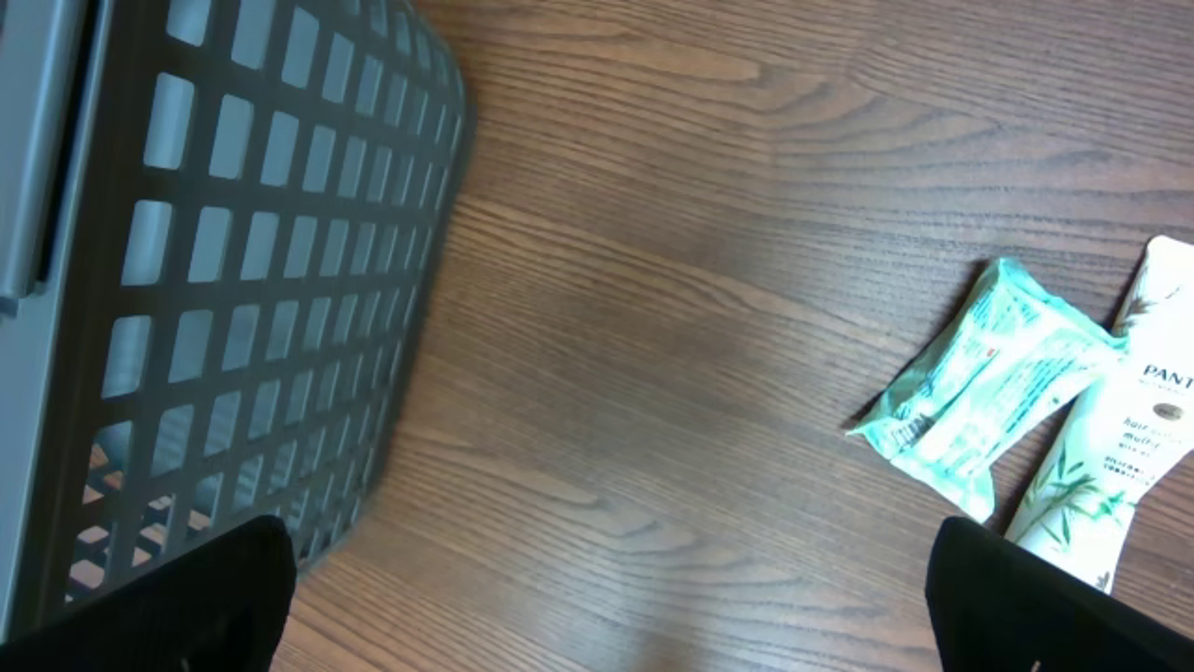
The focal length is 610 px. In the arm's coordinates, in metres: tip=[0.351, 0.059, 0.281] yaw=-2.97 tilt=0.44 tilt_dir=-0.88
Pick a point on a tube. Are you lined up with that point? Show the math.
Tube: at (1125, 439)
Going straight down, the gripper lands at: (702, 357)
Gap right in the picture: about 0.207 m
Gap up in the picture: about -0.030 m
Picture right, in the arm's axes = (cos(yaw), sin(yaw)) = (cos(-2.97), sin(-2.97)) = (-0.985, -0.171)
Picture up, in the arm's axes = (-sin(yaw), cos(yaw)) = (0.171, -0.985)
Move = gap right * picture right + gap up * picture up = 0.207 * (-0.985, -0.171) + (-0.030) * (0.171, -0.985) = (-0.209, -0.006) m
Target = tip + move = (0.351, 0.059) + (-0.209, -0.006) = (0.142, 0.053) m
Distance to move = sqrt((-0.209)^2 + (-0.006)^2) = 0.209 m
Lined up (within 0.02 m)? 0.209 >= 0.02, so no
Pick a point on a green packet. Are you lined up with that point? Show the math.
Green packet: at (1021, 351)
Going straight down, the gripper lands at: (702, 357)
Gap right in the picture: about 0.163 m
Gap up in the picture: about 0.011 m
Picture right, in the arm's axes = (cos(yaw), sin(yaw)) = (cos(-2.97), sin(-2.97)) = (-0.985, -0.171)
Picture up, in the arm's axes = (-sin(yaw), cos(yaw)) = (0.171, -0.985)
Move = gap right * picture right + gap up * picture up = 0.163 * (-0.985, -0.171) + 0.011 * (0.171, -0.985) = (-0.159, -0.039) m
Target = tip + move = (0.351, 0.059) + (-0.159, -0.039) = (0.192, 0.020) m
Distance to move = sqrt((-0.159)^2 + (-0.039)^2) = 0.164 m
Lined up (within 0.02 m)? 0.164 >= 0.02, so no
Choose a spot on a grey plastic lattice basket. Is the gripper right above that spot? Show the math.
Grey plastic lattice basket: at (209, 327)
Going straight down, the gripper lands at: (702, 357)
Gap right in the picture: about -0.161 m
Gap up in the picture: about 0.027 m
Picture right, in the arm's axes = (cos(yaw), sin(yaw)) = (cos(-2.97), sin(-2.97)) = (-0.985, -0.171)
Picture up, in the arm's axes = (-sin(yaw), cos(yaw)) = (0.171, -0.985)
Move = gap right * picture right + gap up * picture up = -0.161 * (-0.985, -0.171) + 0.027 * (0.171, -0.985) = (0.163, 0.001) m
Target = tip + move = (0.351, 0.059) + (0.163, 0.001) = (0.514, 0.060) m
Distance to move = sqrt(0.163^2 + 0.001^2) = 0.163 m
Lined up (within 0.02 m)? 0.163 >= 0.02, so no
